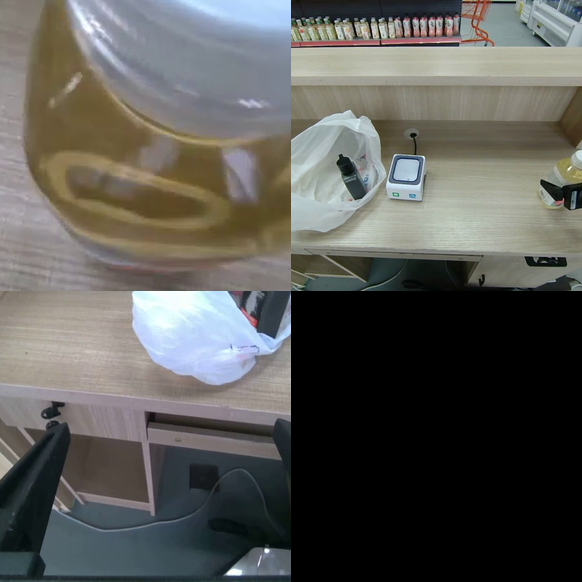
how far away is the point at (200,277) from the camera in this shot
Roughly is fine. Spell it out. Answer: eight inches
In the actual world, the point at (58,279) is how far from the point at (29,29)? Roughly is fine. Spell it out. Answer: five inches
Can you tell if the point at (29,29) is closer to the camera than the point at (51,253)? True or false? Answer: false
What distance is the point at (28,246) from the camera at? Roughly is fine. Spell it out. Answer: eight inches
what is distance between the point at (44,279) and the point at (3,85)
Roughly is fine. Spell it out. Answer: four inches
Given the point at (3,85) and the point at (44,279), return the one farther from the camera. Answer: the point at (3,85)
